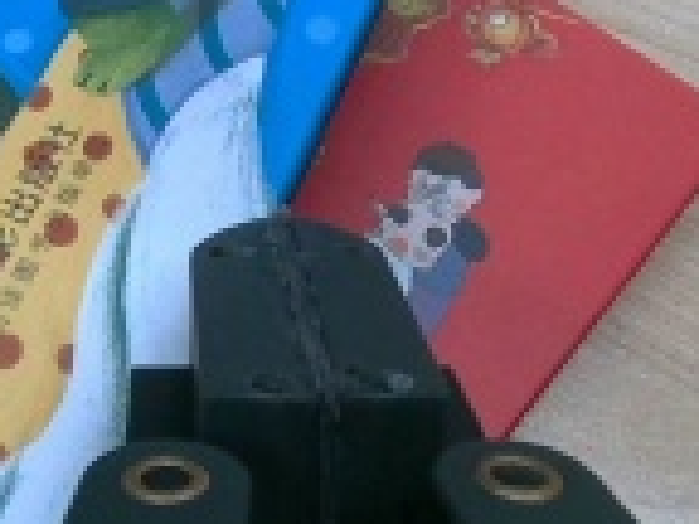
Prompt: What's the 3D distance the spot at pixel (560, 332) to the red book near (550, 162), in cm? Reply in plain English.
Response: Close to 2.4 centimeters.

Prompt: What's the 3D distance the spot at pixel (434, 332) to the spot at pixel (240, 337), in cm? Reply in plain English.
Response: Close to 5.7 centimeters.

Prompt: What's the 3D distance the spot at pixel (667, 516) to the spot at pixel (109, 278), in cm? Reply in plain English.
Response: Close to 8.0 centimeters.

